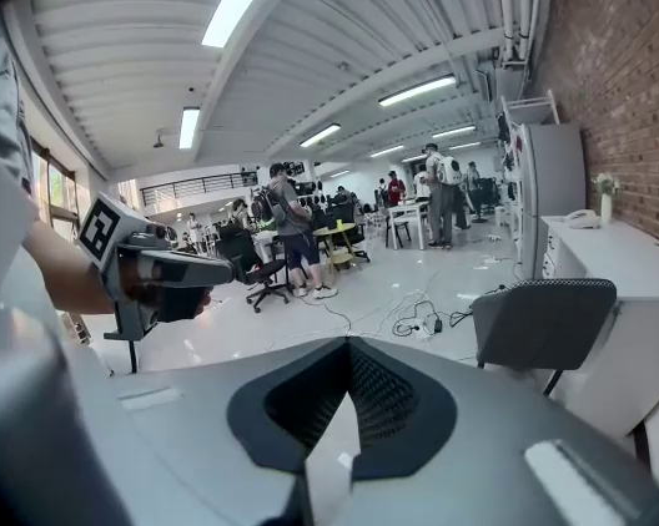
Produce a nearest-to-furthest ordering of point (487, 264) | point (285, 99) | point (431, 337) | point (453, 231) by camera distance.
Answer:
point (431, 337) < point (487, 264) < point (285, 99) < point (453, 231)

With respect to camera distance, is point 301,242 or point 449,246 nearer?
point 301,242

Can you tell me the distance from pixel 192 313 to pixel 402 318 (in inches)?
63.06

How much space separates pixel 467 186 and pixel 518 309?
474.2 cm

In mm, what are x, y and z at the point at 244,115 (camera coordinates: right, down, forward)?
(-1528, -2464, 2566)

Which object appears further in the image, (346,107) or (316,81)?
(346,107)

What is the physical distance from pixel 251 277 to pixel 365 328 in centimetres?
149.7

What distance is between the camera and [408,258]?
9.159ft

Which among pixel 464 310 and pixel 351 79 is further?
pixel 351 79

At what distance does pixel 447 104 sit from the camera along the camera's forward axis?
8.892ft

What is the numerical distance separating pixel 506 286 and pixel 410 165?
4.09 metres

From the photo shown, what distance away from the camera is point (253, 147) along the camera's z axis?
161.36 inches

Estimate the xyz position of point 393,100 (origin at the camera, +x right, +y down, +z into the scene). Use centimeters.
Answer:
(92.6, -248.0, 217.1)

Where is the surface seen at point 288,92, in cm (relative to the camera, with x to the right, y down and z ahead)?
(-68.7, -254.7, 221.5)

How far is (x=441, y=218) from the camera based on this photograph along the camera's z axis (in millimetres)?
2744

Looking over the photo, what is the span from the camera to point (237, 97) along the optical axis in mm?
2037

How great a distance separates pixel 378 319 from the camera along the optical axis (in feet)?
5.36

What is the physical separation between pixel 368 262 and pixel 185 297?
295.0 centimetres

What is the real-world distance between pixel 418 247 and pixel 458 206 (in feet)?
5.14

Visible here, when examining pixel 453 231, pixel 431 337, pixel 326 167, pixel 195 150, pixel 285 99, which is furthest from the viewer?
pixel 326 167

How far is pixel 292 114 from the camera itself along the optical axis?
2.91m

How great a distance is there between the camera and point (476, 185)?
3.79 meters

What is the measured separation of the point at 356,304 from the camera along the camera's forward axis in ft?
6.42
